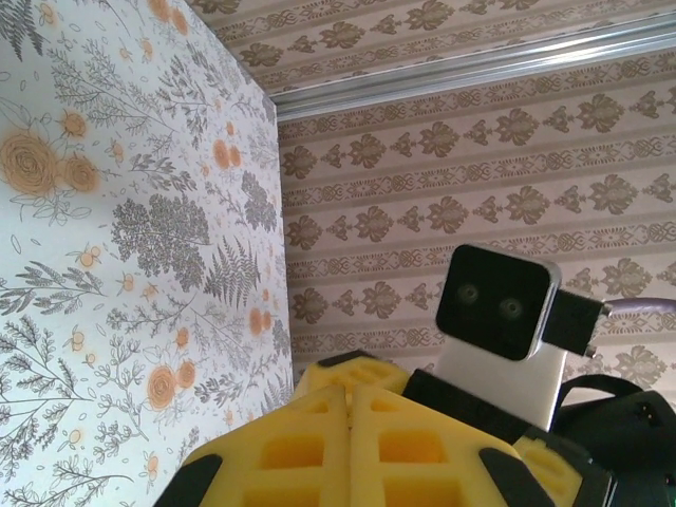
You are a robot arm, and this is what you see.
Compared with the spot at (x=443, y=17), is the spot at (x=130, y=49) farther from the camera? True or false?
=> False
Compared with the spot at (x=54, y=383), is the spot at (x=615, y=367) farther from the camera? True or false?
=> True
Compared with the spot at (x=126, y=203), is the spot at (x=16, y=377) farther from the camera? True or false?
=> False
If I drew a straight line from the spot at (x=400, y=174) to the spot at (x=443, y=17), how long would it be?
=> Approx. 10.3 inches
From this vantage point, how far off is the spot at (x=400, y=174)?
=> Approx. 30.2 inches
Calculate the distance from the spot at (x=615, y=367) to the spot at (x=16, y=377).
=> Approx. 30.2 inches
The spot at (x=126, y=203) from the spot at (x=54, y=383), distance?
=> Approx. 6.4 inches
